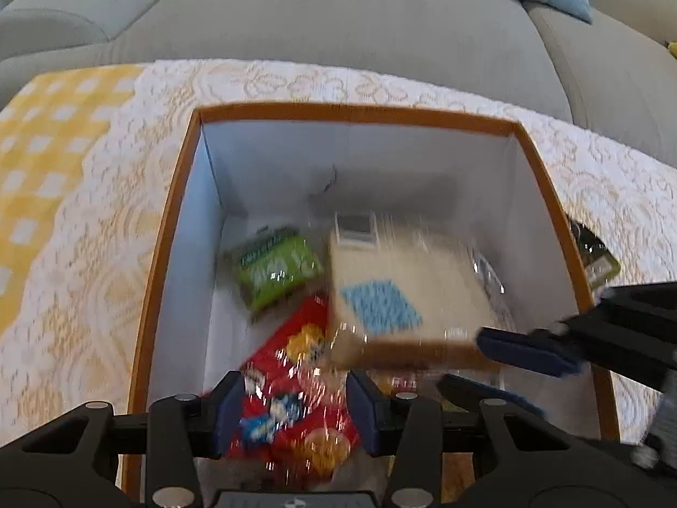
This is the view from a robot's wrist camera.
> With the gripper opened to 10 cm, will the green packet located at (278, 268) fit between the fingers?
Yes.
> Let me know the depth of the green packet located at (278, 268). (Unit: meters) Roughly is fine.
Somewhere near 0.26 m.
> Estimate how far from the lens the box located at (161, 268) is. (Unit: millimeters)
Its depth is about 181 mm.
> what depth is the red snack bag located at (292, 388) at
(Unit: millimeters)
I'd say 206 mm.
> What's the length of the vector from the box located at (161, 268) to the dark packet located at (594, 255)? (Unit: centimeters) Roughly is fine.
33 cm
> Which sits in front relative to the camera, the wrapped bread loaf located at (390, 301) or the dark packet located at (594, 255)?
The wrapped bread loaf is closest.
